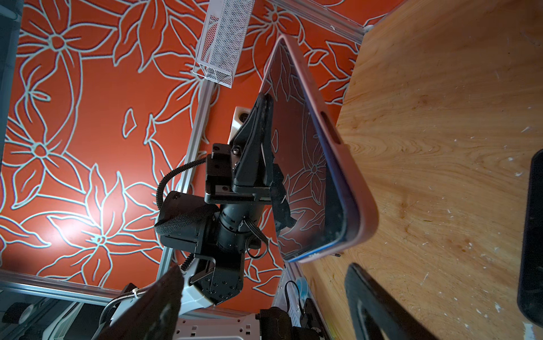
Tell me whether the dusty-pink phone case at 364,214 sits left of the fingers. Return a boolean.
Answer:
false
